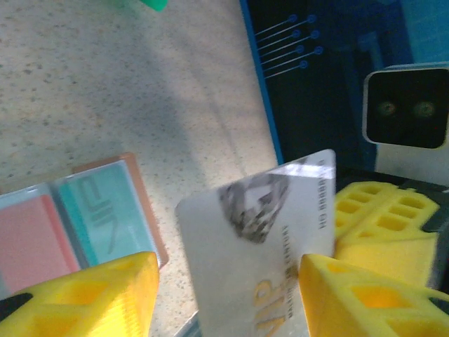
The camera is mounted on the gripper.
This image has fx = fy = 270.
- To drag the silver-white credit card located at [259, 239] away from the red credit card located at [32, 239], should I pull it rightward in the picture?
= yes
- If a robot used the silver-white credit card located at [259, 239]'s position as its estimate of where the red credit card located at [32, 239] is, which way would that estimate be off in the image, right or left?
= right
- When painting this scene from back to front, would the silver-white credit card located at [259, 239] be painted before the red credit card located at [32, 239]?
= no
